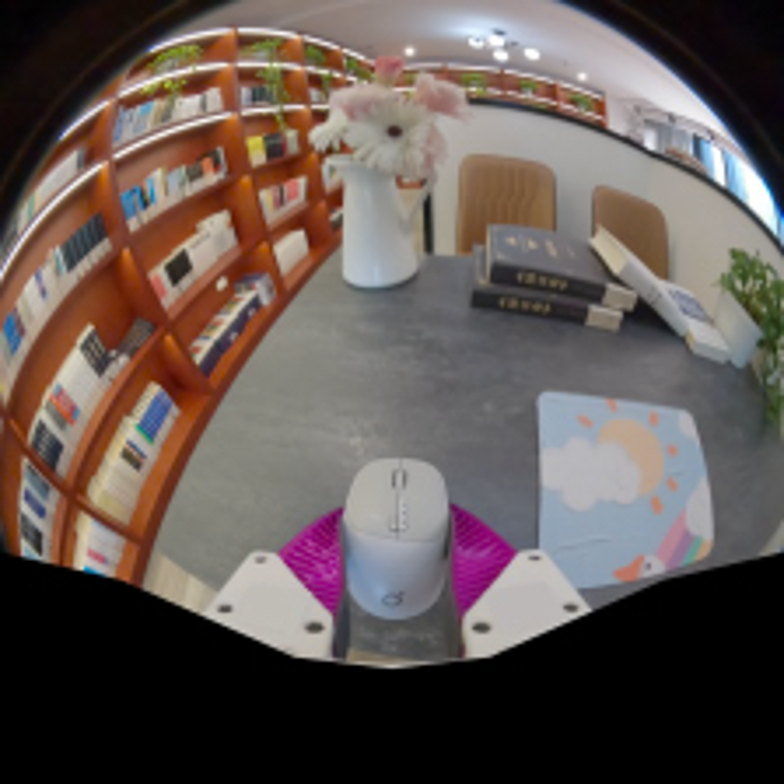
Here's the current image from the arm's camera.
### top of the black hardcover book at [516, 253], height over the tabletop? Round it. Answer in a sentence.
It reaches 7 cm.

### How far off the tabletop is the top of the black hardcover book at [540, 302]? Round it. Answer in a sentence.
It reaches 3 cm.

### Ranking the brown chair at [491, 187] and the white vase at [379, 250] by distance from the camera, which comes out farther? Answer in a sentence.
The more distant is the brown chair.

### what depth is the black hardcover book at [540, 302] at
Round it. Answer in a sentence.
That's 37 cm.

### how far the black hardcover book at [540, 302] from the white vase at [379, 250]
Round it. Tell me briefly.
About 25 cm.

